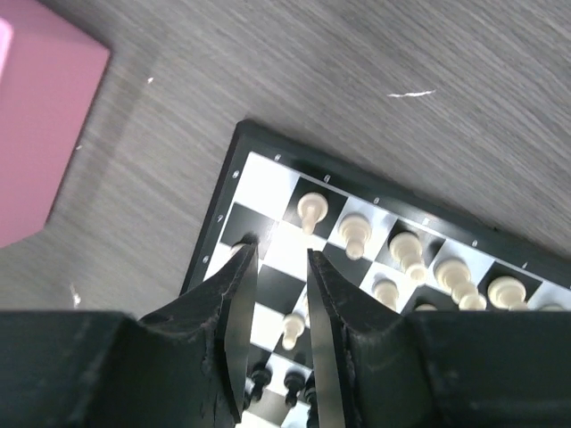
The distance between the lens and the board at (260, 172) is 20.9 cm.
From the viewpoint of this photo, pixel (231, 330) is 8.7 cm away.
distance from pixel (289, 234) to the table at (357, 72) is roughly 10.3 cm
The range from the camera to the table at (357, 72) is 19.9 cm.
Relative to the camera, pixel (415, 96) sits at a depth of 19.8 cm.
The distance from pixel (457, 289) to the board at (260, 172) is 12.7 cm.
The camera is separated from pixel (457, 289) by 18.5 cm.
